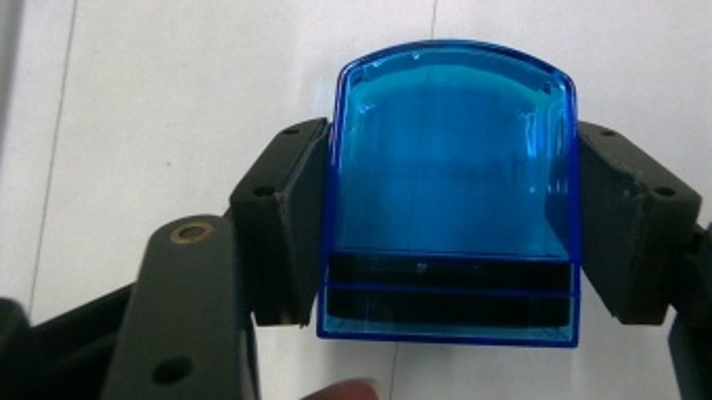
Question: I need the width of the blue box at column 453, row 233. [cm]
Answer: The blue box at column 453, row 233: about 4.9 cm.

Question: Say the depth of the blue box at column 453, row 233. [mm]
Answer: Somewhere near 88 mm.

